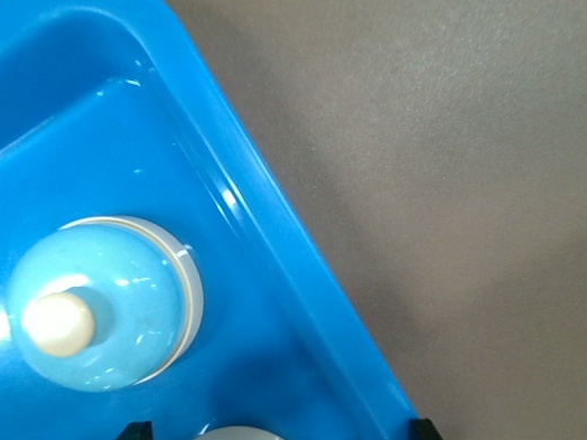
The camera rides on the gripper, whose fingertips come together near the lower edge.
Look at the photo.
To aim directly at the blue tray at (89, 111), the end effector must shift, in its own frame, up.
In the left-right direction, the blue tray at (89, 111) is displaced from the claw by 7.1 centimetres left.
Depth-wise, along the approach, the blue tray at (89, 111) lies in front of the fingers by 1.1 centimetres.
